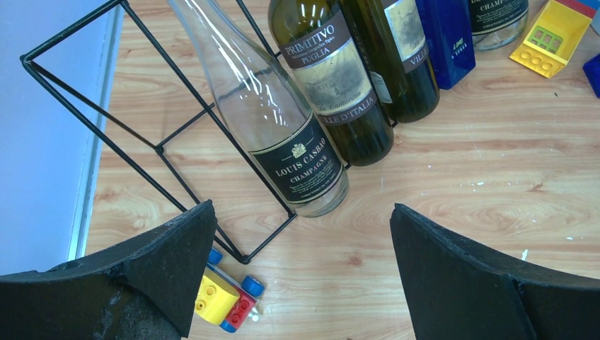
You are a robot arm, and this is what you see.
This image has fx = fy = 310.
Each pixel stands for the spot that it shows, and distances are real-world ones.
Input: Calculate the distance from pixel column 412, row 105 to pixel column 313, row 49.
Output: About 15.8 cm.
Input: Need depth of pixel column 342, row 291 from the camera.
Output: About 37.3 cm.
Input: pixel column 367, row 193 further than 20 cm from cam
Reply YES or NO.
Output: YES.
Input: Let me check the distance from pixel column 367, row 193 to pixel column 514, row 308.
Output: About 34.4 cm.
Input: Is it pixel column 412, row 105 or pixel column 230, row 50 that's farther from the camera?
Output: Pixel column 412, row 105.
